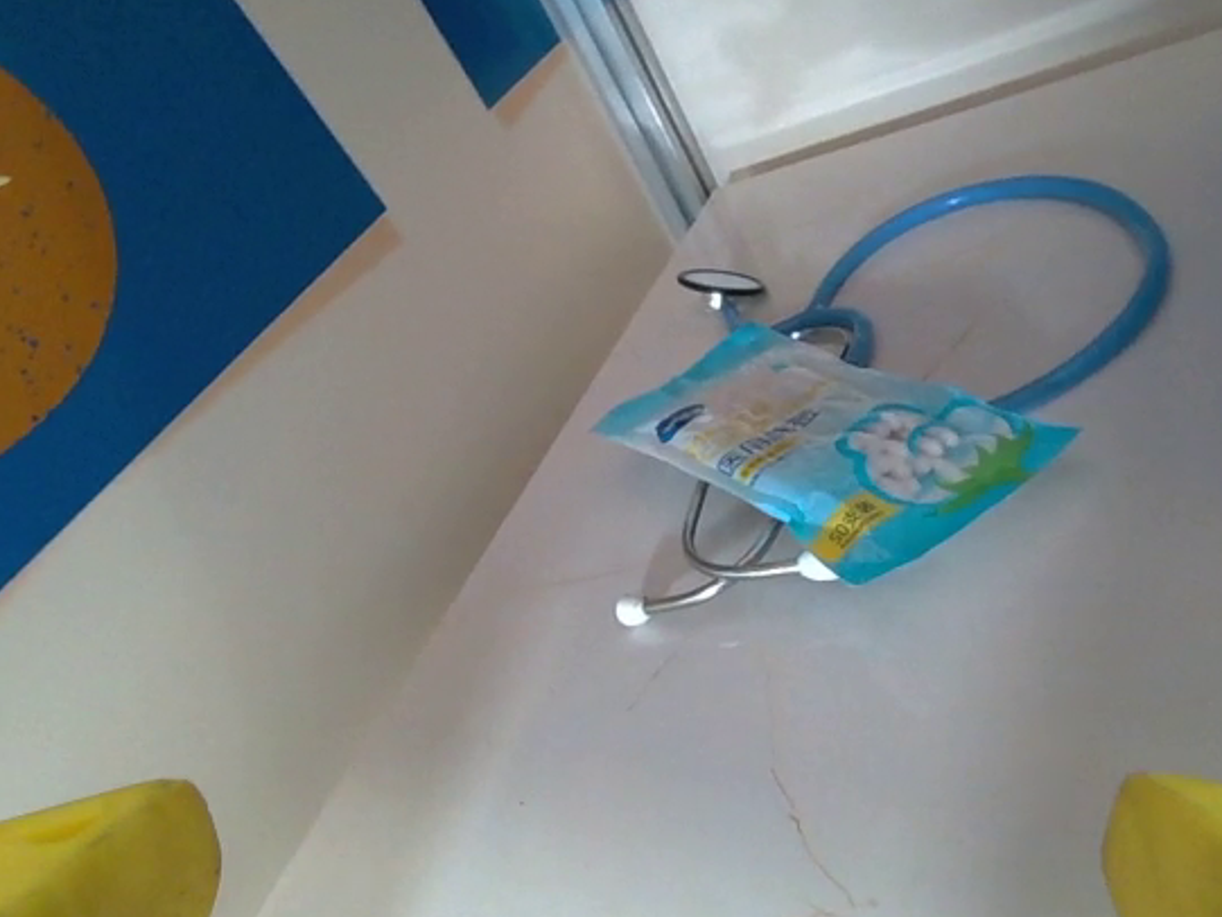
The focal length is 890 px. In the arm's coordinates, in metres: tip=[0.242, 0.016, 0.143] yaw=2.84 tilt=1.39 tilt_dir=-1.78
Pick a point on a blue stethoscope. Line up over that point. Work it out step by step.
Blue stethoscope: at (825, 324)
Spot straight below the gripper: below the image
Offset right in the image ≈ 0.028 m
Offset up in the image ≈ 0.321 m
Image right, in the arm's axes = (cos(yaw), sin(yaw)) = (cos(2.84), sin(2.84)) = (-0.955, 0.297)
Image up, in the arm's axes = (-sin(yaw), cos(yaw)) = (-0.297, -0.955)
Move = offset right × image right + offset up × image up = 0.028 × (-0.955, 0.297) + 0.321 × (-0.297, -0.955) = (-0.122, -0.298) m
Target = tip + move = (0.242, 0.016) + (-0.122, -0.298) = (0.120, -0.282) m
Distance to move = √((-0.122)² + (-0.298)²) = 0.322 m
Already lined up (within 0.02 m)? 0.322 ≥ 0.02, so no
